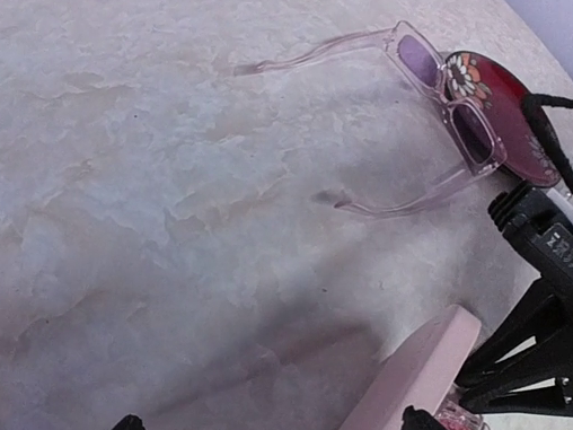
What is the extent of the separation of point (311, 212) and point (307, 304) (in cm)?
5.6

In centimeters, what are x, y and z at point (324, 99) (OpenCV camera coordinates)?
(2.8, -8.4, 28.4)

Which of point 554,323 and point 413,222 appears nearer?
point 554,323

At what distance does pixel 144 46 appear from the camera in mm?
258

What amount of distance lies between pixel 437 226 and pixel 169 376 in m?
0.198

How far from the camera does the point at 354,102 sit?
0.293 metres

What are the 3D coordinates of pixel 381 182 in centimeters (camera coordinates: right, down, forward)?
(6.5, -2.2, 26.6)

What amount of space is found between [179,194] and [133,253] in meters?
0.043

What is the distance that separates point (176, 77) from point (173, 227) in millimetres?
111

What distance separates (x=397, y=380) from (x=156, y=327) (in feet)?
0.378

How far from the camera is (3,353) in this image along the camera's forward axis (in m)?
0.151

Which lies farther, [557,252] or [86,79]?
[86,79]

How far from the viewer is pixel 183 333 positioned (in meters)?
0.185

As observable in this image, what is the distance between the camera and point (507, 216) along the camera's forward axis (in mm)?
143

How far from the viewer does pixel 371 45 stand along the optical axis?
0.337 metres

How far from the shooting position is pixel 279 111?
0.873 feet

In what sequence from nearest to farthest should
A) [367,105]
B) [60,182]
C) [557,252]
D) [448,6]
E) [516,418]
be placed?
[557,252] → [60,182] → [516,418] → [367,105] → [448,6]

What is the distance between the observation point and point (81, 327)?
0.170 metres

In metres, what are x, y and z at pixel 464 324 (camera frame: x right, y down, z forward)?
(0.070, 0.042, 0.141)

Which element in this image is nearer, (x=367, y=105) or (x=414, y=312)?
(x=414, y=312)

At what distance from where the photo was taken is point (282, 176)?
24.3cm

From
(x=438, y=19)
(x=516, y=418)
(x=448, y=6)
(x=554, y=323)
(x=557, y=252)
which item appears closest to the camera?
(x=557, y=252)

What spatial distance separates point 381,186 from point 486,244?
0.096 metres
